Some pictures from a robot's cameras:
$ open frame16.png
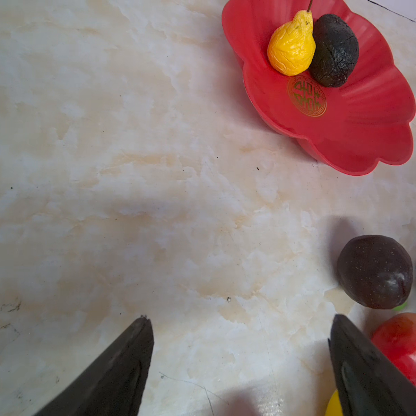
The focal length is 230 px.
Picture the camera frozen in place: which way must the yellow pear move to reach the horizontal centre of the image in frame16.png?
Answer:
left
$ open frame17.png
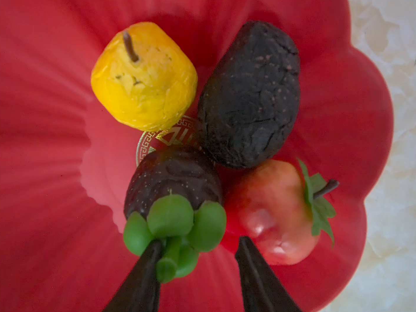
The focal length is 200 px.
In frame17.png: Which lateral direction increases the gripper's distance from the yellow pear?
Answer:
right
